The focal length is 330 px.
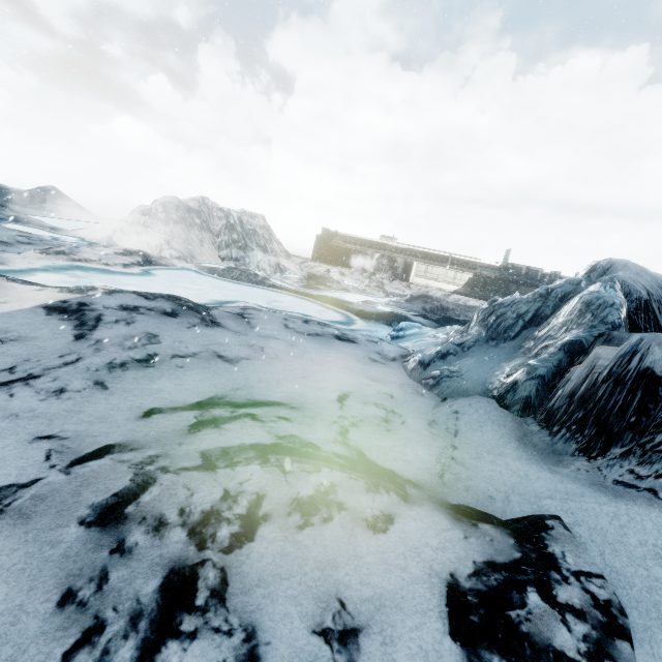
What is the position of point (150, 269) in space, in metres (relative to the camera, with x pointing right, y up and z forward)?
(-11.86, 4.04, 21.75)

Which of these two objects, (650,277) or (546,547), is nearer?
(546,547)

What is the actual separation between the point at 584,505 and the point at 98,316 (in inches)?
473

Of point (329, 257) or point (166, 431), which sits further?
point (329, 257)

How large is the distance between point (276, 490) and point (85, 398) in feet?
14.3

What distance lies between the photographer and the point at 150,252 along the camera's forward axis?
2662 centimetres

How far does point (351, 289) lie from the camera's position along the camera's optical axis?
32.2m

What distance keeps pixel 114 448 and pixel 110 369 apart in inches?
121

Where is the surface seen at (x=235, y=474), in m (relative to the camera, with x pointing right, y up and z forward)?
(-1.29, -1.93, 4.46)

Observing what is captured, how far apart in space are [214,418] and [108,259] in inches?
766

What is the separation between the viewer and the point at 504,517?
4.84m

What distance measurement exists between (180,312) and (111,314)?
7.06ft

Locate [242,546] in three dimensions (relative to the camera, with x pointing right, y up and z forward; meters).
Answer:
(-0.95, -2.31, 3.54)

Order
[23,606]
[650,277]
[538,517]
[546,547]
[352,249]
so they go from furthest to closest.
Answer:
[352,249] → [650,277] → [538,517] → [546,547] → [23,606]

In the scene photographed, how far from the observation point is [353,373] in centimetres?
1027

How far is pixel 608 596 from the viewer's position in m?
3.64

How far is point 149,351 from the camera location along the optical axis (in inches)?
334

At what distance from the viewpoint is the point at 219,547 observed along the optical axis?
3469 mm

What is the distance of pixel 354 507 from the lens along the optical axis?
439 cm

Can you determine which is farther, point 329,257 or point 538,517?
point 329,257

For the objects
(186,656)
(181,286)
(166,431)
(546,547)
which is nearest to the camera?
(186,656)

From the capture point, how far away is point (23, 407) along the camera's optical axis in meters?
5.53

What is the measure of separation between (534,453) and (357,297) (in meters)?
23.8
